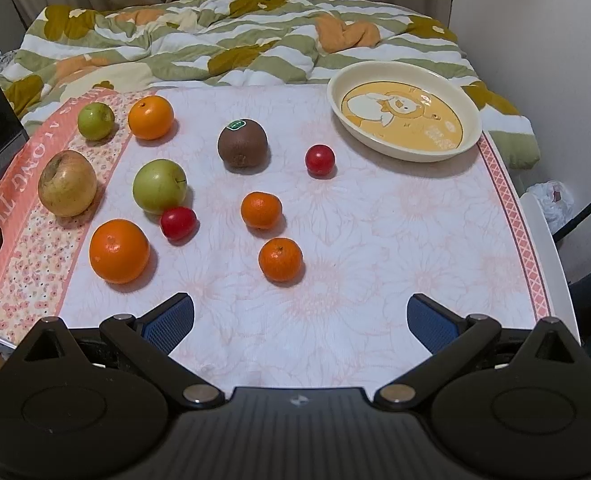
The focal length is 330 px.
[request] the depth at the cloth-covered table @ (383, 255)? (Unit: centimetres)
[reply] ~30.0 cm
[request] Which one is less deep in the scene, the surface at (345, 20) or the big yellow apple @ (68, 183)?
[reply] the big yellow apple @ (68, 183)
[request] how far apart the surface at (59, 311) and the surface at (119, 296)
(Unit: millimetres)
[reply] ~72 mm
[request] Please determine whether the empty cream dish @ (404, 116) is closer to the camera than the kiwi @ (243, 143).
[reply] no
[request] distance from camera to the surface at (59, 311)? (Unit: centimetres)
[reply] ~26.2 cm
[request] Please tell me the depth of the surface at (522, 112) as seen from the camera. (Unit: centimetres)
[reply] ~80.3 cm
